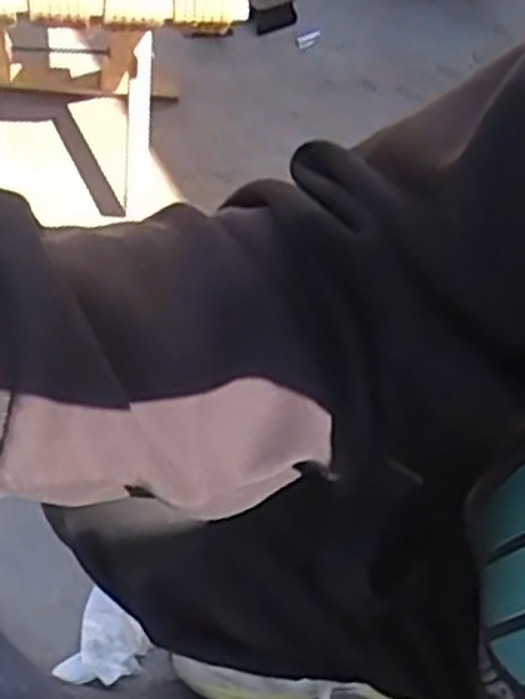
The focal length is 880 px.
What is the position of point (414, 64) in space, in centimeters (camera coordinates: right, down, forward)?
(20.1, -38.8, 130.0)

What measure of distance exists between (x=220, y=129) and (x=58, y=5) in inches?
16.01

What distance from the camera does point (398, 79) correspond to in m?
1.282

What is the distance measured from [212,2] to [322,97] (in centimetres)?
48.3

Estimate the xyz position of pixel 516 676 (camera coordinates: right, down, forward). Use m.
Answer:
(0.091, 0.119, 0.325)

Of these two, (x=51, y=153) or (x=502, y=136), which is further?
(x=51, y=153)

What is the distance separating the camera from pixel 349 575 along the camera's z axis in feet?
1.225

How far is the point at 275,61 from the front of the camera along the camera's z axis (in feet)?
4.064

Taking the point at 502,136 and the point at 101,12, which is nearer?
the point at 502,136

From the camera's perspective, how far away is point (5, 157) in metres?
1.091

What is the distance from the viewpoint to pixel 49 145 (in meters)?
1.110

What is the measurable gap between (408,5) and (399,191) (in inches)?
43.11

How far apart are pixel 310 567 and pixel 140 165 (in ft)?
2.338

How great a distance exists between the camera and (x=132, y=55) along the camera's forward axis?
0.929 meters

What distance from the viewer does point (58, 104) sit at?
1.094 metres

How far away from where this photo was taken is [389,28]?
4.246ft

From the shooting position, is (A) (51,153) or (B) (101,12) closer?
(B) (101,12)

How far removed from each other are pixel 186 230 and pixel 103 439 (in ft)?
0.301

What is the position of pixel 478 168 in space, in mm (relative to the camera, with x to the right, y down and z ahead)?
(64, -54, 287)

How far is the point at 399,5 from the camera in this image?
4.284 feet

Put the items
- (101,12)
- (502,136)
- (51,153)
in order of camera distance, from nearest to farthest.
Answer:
1. (502,136)
2. (101,12)
3. (51,153)

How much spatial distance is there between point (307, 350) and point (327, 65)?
104.7 centimetres

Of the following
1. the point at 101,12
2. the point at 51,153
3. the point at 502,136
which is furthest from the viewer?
the point at 51,153
